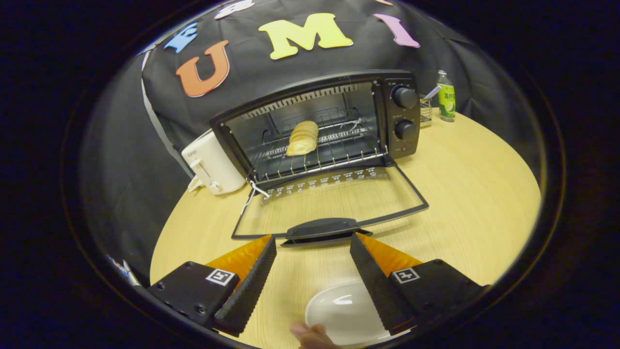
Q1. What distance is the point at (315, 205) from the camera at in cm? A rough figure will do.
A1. Roughly 25 cm

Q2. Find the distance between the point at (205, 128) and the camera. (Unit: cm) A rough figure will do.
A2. Roughly 56 cm

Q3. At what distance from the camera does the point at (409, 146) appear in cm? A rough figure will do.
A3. Roughly 24 cm

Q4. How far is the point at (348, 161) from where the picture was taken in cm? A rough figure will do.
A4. Roughly 25 cm

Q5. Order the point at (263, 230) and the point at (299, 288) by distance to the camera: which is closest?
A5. The point at (299, 288)

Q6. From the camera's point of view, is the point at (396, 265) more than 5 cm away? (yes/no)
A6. Yes

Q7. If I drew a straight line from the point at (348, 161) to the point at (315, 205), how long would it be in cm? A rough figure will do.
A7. Roughly 10 cm

